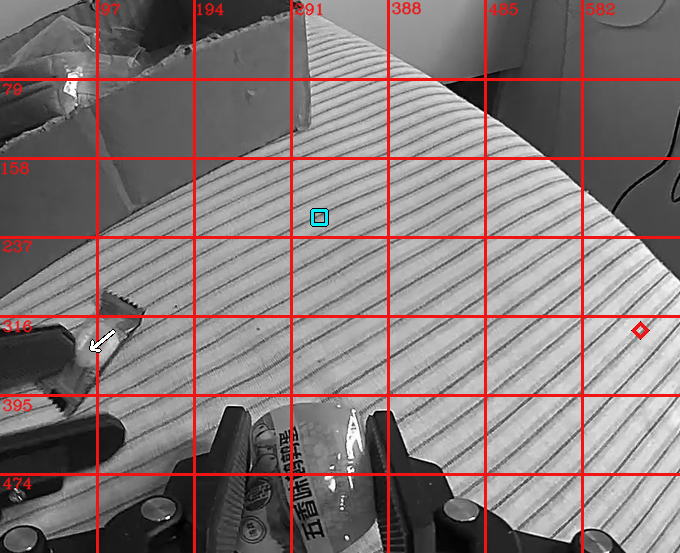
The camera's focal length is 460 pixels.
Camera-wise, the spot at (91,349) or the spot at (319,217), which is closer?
The spot at (91,349).
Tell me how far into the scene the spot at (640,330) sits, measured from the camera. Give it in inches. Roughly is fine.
6 in.
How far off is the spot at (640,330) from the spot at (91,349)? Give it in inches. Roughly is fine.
8 in.
